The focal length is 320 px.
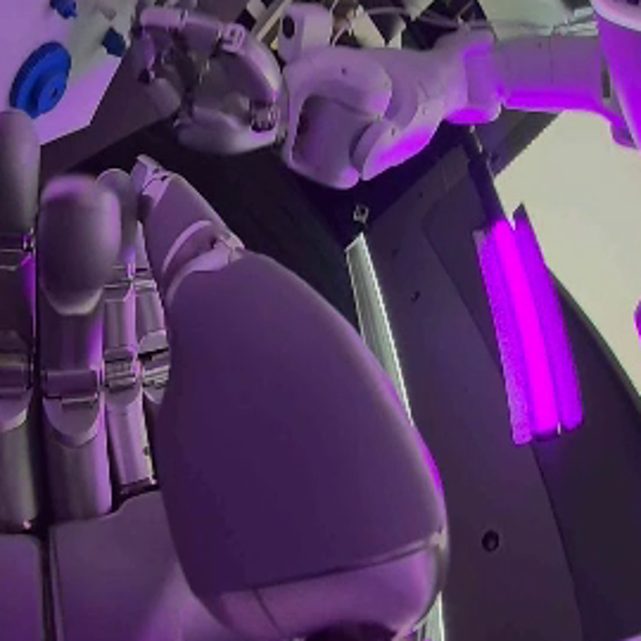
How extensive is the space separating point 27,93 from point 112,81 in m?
0.19

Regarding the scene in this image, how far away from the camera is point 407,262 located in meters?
2.56

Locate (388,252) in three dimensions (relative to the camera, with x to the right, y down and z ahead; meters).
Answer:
(0.594, -0.454, 2.776)

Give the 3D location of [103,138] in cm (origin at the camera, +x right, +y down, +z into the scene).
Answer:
(-33.4, -24.0, 39.3)

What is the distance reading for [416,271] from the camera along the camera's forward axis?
2438 millimetres

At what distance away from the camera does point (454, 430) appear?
1.68 m

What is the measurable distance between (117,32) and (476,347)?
1.97 metres

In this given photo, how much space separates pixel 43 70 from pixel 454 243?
8.034 feet

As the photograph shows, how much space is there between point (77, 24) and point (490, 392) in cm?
192.3

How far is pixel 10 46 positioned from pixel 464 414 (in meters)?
1.95

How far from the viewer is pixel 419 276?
2.40 meters

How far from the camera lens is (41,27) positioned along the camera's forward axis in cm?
12.4

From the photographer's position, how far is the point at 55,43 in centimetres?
14.7

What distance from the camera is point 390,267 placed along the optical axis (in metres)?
2.68

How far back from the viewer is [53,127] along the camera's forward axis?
224 millimetres

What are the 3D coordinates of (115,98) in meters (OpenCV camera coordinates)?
(-0.269, -0.253, 0.333)

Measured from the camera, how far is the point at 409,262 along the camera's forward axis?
2.54 meters
